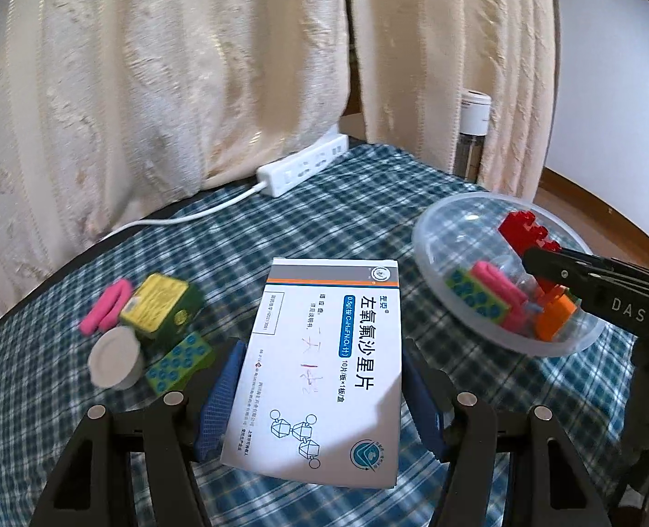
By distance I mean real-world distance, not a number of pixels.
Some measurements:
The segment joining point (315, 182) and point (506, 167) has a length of 104.5 cm.
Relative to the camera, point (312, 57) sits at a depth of 29.5 cm.
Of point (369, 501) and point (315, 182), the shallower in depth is point (369, 501).
